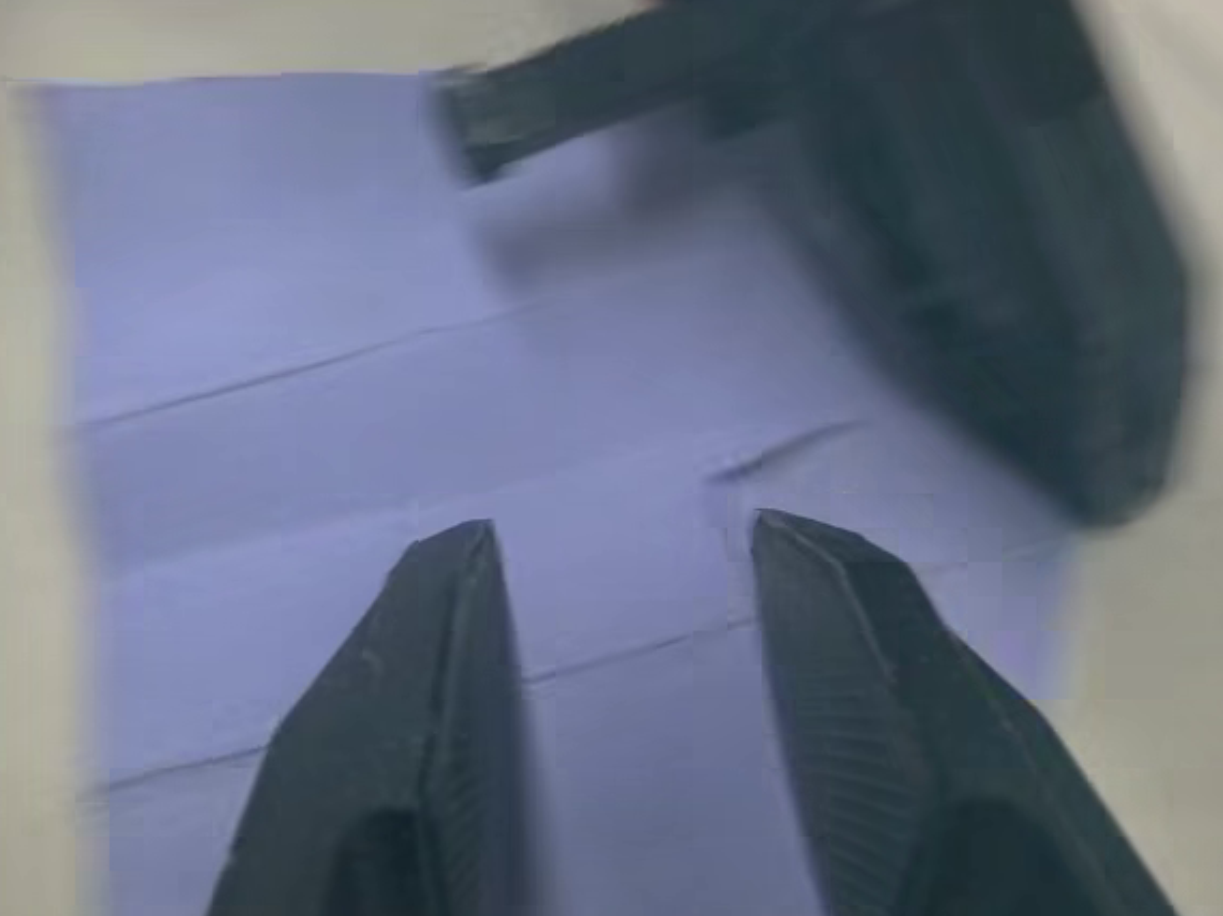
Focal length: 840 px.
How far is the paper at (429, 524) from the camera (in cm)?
11.1
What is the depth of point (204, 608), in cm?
10.4
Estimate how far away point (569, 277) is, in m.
0.128
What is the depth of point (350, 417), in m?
0.117
